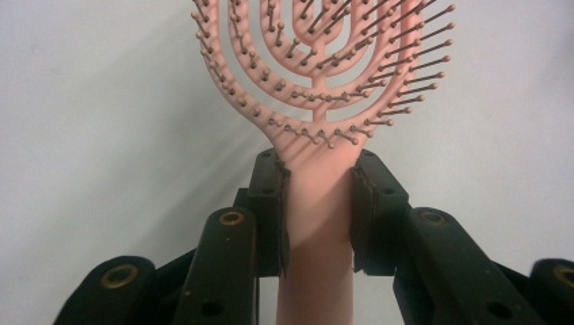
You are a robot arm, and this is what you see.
Estimate the distance between the camera and the point at (131,183).
Answer: Roughly 6.9 inches.
Camera distance of the point at (45,29)?
Answer: Roughly 7.8 inches.
depth of the point at (172,213)
Answer: Roughly 6.8 inches.
Okay, the point at (496,168) versus the point at (559,31): which one's closer to the camera?
Answer: The point at (496,168).
What distance separates the point at (486,85) from the camera?
Answer: Roughly 8.5 inches.
Straight-line distance, the point at (45,29) to the point at (172,213)?
Answer: Roughly 6.2 inches.
